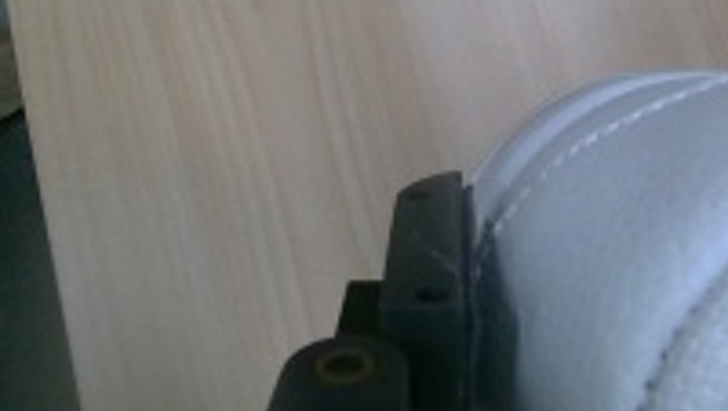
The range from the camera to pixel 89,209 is 22.6 centimeters.
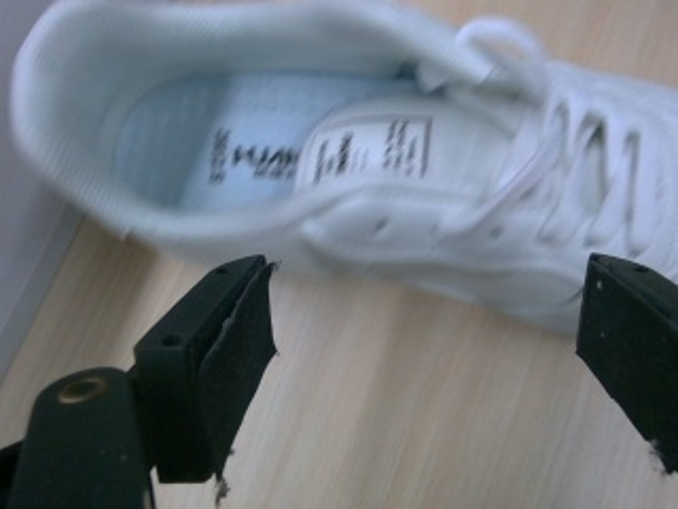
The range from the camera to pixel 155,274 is 21.5 centimeters.
